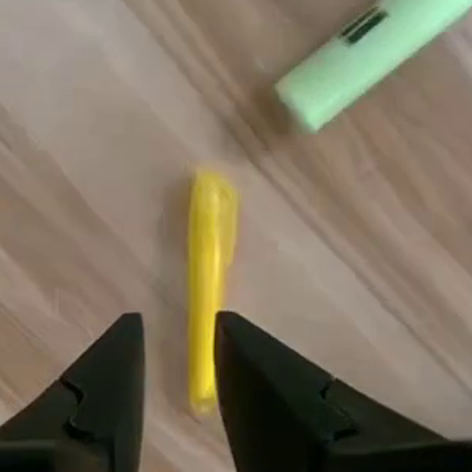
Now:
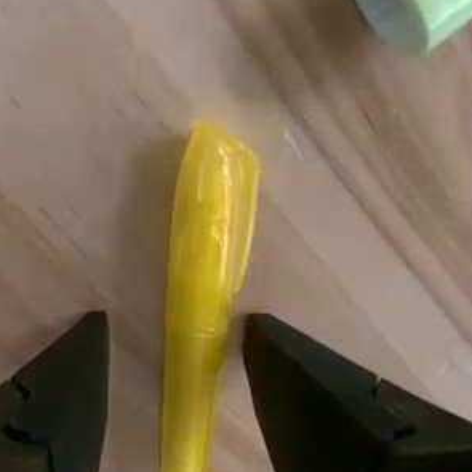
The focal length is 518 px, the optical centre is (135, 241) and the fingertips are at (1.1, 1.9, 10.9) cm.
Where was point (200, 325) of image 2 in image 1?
[207, 288]
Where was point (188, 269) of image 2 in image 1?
[198, 252]
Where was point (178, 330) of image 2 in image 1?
[195, 290]
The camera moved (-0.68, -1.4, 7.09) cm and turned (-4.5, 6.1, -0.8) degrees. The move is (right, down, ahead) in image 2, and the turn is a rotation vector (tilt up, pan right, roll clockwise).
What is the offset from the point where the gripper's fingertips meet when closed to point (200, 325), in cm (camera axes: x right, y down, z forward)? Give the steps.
Match in image 1: (207, 288)
Lens distortion: small
Corrected for the turn = (207, 288) rotated by (4.5, -6.1, 0.8) degrees = (151, 248)
Parallax in y = 248 - 325 = -77 px
Pixels from centre = 248 - 241 = 7 px
Depth = (focal length * move down - pixels from centre * move ahead) / parallax = (518 * (-1.4) - 7 * 7.09) / (-77) = (-725.2 - 49.63) / (-77) = -774.83 / (-77) = 10.1 cm
Right of the camera = (x - centre x) * depth / focal length = (200 - 135) * 10.1 / 518 = 1.3 cm
Down from the camera = (y - centre y) * depth / focal length = (325 - 241) * 10.1 / 518 = 1.6 cm
From the fingertips = (right, down, depth) - fingertips = (1.3, 1.6, 10.1) - (1.1, 1.9, 10.9) = (0.2, -0.3, -0.8) cm
Between the fingers? yes
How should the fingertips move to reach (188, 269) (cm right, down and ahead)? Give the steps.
Match in image 1: (198, 252)
Lens distortion: small
Corrected for the turn = (198, 252) rotated by (4.5, -6.1, 0.8) degrees = (143, 212)
Parallax in y = 212 - 269 = -57 px
Pixels from centre = 212 - 241 = -29 px
Depth = (focal length * move down - pixels from centre * move ahead) / parallax = (518 * (-1.4) - (-29) * 7.09) / (-57) = (-725.2 - (-205.61)) / (-57) = -519.59 / (-57) = 9.1 cm
Right of the camera = (x - centre x) * depth / focal length = (188 - 135) * 9.1 / 518 = 0.9 cm
Down from the camera = (y - centre y) * depth / focal length = (269 - 241) * 9.1 / 518 = 0.5 cm
From the fingertips = (right, down, depth) - fingertips = (0.9, 0.5, 9.1) - (1.1, 1.9, 10.9) = (-0.2, -1.4, -1.8) cm
Between the fingers? no
